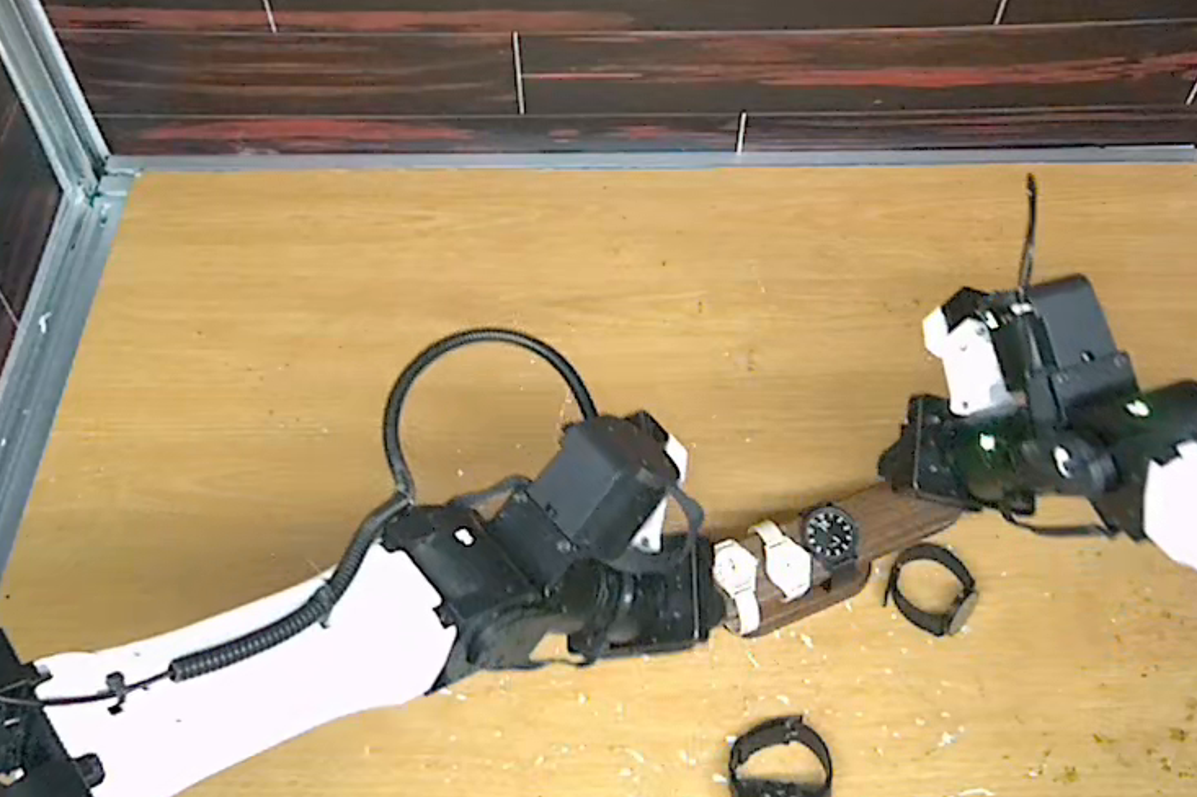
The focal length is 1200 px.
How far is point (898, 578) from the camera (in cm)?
93.2
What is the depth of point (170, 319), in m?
1.098
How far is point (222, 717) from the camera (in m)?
0.476
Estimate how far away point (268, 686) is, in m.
0.493
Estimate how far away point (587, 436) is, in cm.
63.0
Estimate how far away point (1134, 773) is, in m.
0.851
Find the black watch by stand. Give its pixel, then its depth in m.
(894, 592), 0.923 m
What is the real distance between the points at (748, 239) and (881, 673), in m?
0.437
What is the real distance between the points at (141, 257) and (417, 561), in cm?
68.7
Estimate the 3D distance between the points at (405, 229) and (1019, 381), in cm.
65.4
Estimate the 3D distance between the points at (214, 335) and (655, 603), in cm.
56.3
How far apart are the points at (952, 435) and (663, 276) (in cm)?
41.6
